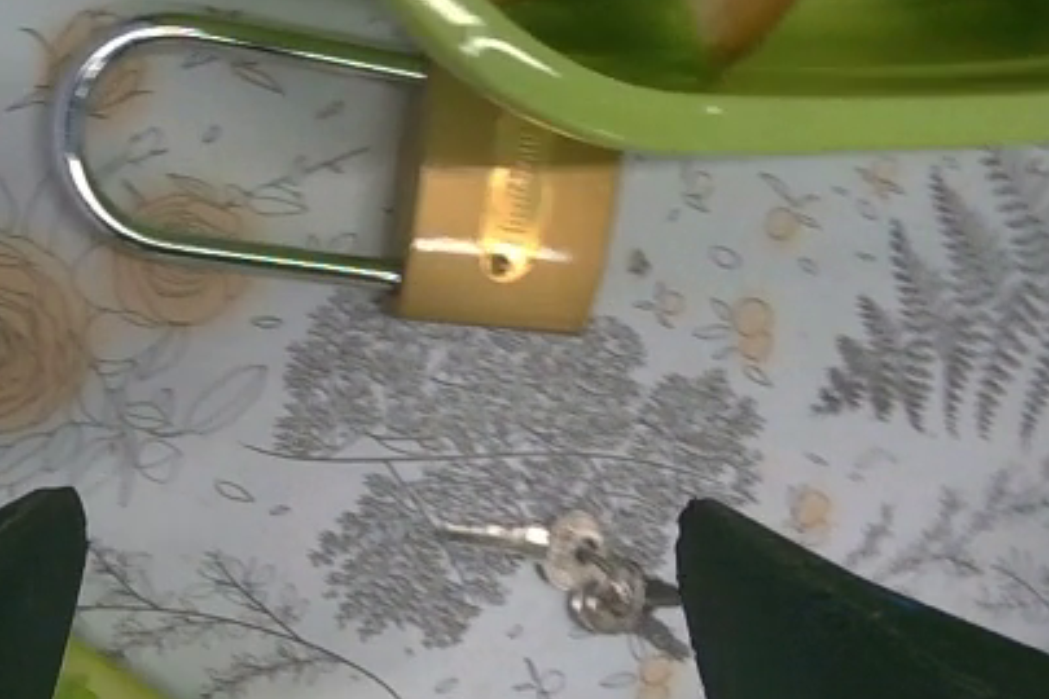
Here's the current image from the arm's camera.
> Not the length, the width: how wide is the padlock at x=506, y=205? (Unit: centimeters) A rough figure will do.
5 centimeters
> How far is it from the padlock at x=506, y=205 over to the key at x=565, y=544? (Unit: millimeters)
89 millimeters
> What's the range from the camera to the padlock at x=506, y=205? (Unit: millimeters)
206 millimeters
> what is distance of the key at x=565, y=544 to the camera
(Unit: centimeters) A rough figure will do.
25 centimeters
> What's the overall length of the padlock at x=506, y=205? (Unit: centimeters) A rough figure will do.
11 centimeters
